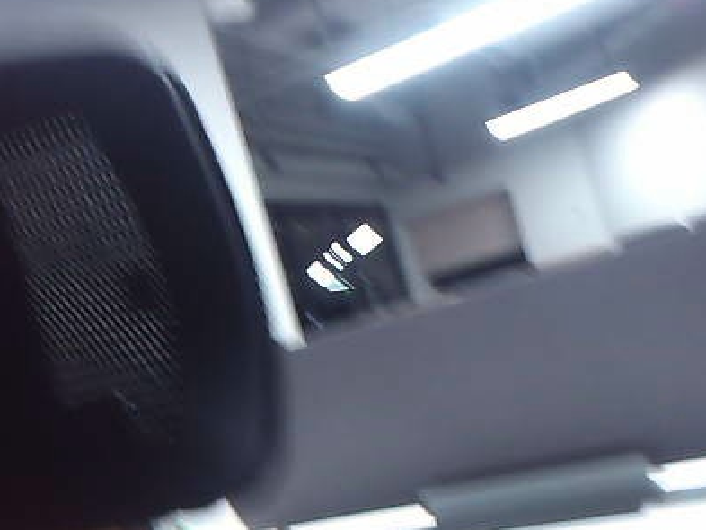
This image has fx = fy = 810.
(1) Depth check: which is nearer the camera, the spot at pixel column 696, row 76 or the spot at pixel column 284, row 123?
Solution: The spot at pixel column 696, row 76 is closer.
(2) Please tell me the depth of the spot at pixel column 439, row 150 as seen from the camera.
Solution: About 24.2 feet from the camera.
(3) Roughly how far is the spot at pixel column 512, row 509 from the spot at pixel column 651, row 182 in the actual scene?
Solution: They're about 18.4 feet apart.
(4) What's the depth of the spot at pixel column 651, row 182 in this frame?
Solution: The spot at pixel column 651, row 182 sits about 20.7 feet away.
(5) What is the distance between the spot at pixel column 284, row 123 and the spot at pixel column 696, row 76, measured point to point?
Solution: It comes to 10.9 feet.
(6) what is distance of the spot at pixel column 381, row 13 to the camera
Solution: 19.5 feet, roughly.
(7) what depth is the spot at pixel column 450, row 331 at
Solution: It's about 4.2 feet away.
